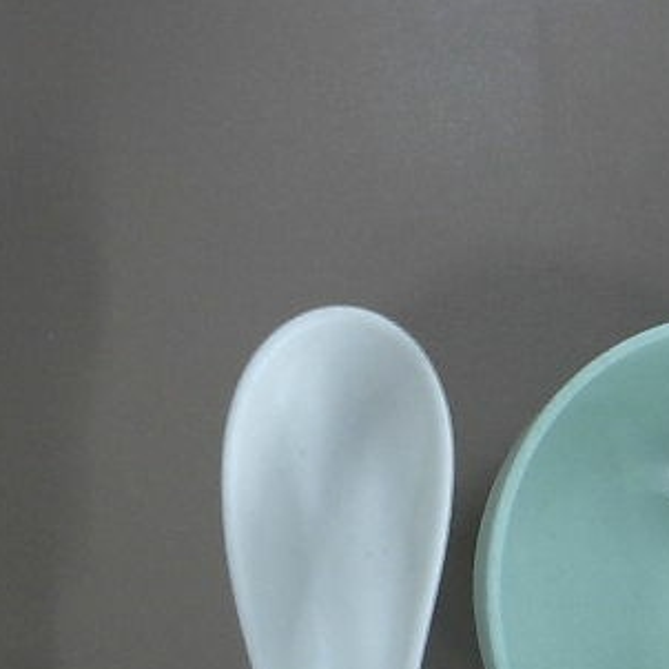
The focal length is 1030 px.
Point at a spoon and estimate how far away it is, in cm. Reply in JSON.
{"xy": [340, 461], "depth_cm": 17.5}
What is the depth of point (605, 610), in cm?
28.0
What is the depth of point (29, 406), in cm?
27.5
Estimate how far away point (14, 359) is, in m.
0.276
